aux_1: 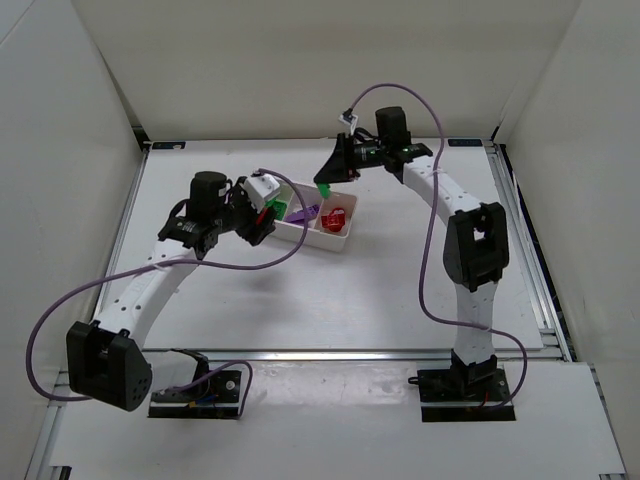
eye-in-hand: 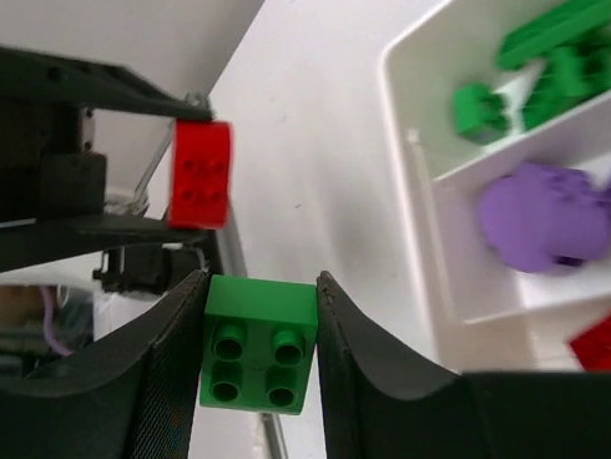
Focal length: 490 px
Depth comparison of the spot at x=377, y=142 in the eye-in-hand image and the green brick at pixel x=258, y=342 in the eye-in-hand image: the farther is the spot at x=377, y=142 in the eye-in-hand image.
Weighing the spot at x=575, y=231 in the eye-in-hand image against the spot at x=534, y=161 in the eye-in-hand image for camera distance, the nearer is the spot at x=575, y=231 in the eye-in-hand image.
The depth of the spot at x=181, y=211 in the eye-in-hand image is 26.7 centimeters.
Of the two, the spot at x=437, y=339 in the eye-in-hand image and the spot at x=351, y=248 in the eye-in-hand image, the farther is the spot at x=351, y=248 in the eye-in-hand image.
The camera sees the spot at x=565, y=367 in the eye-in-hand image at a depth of 28.9 centimeters.
